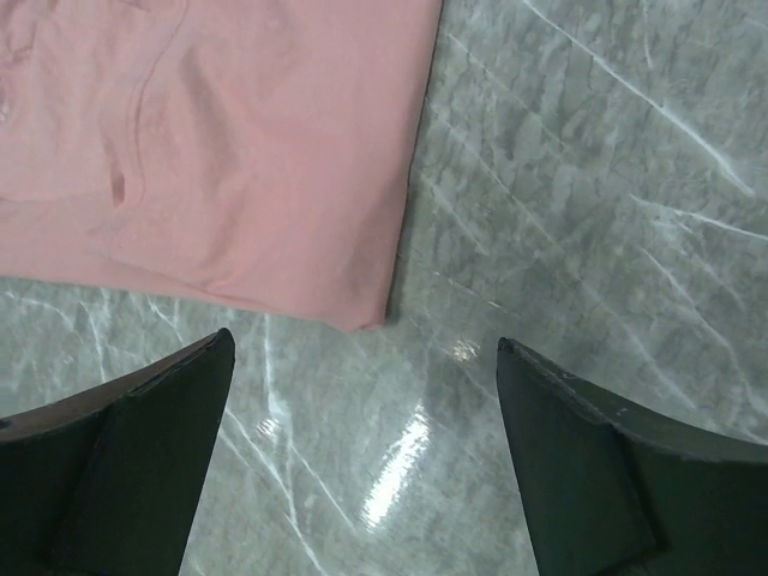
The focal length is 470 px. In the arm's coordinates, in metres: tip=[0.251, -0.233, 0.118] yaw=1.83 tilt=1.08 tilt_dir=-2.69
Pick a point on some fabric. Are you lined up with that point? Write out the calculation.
Fabric: at (201, 149)
Going straight down, the gripper lands at: (441, 357)
Error right in the image ≈ -0.144 m
Error up in the image ≈ 0.126 m
Image right, in the arm's axes = (cos(yaw), sin(yaw)) = (cos(1.83), sin(1.83)) = (-0.256, 0.967)
Image up, in the arm's axes = (-sin(yaw), cos(yaw)) = (-0.967, -0.256)
Move = error right × image right + error up × image up = -0.144 × (-0.256, 0.967) + 0.126 × (-0.967, -0.256) = (-0.085, -0.172) m
Target = tip + move = (0.251, -0.233) + (-0.085, -0.172) = (0.166, -0.405) m
Distance to move = √((-0.085)² + (-0.172)²) = 0.192 m
Lined up (within 0.02 m)? 0.192 ≥ 0.02, so no
